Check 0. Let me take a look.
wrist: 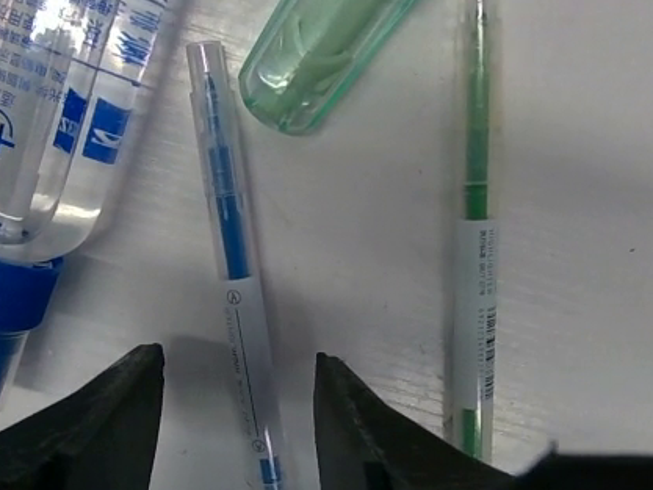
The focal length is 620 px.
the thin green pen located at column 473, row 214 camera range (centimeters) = 15.4
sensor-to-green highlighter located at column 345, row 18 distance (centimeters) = 14.2
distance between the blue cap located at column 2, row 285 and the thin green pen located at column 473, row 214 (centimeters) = 10.9
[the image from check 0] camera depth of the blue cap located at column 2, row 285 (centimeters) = 12.3
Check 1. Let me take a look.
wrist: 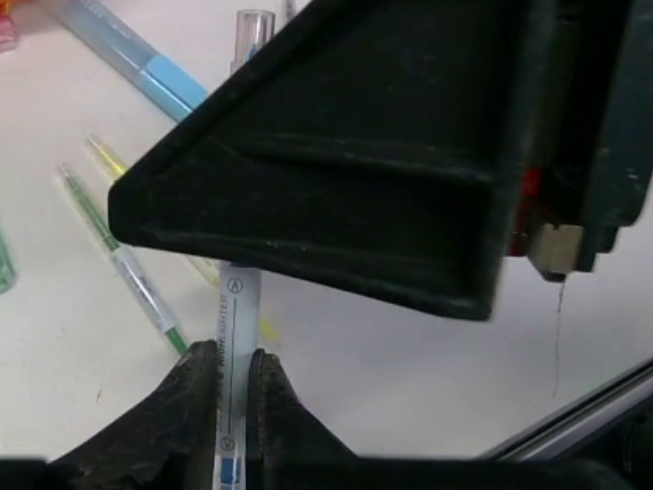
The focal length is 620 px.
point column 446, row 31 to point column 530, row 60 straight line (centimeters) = 1.6
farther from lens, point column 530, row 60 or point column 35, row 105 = point column 35, row 105
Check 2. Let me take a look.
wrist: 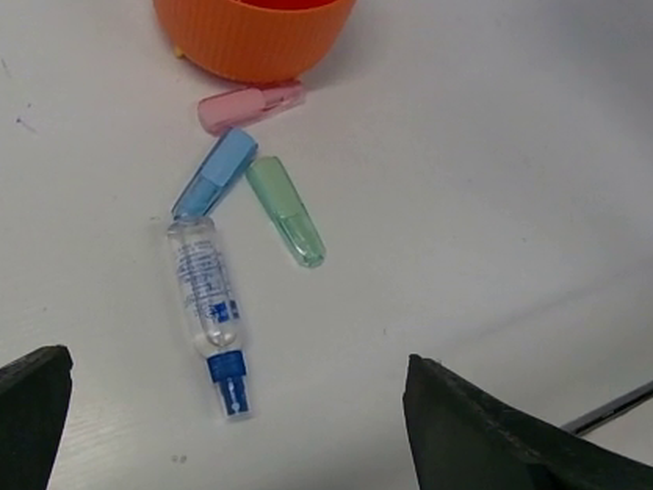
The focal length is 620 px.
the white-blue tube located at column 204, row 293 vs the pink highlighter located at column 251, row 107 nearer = white-blue tube
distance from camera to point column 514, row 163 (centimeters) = 52.4
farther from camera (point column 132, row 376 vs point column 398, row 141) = point column 398, row 141
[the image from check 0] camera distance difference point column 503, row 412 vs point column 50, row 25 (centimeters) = 5.3
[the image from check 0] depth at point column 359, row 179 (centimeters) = 14.9
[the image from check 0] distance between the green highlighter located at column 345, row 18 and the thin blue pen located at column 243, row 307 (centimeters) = 7.1
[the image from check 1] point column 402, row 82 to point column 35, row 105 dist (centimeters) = 26.3
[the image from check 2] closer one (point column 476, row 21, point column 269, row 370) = point column 269, row 370
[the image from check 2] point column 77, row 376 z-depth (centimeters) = 36.0
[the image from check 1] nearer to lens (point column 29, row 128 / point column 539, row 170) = point column 539, row 170
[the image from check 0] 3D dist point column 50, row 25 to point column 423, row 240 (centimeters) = 9.4
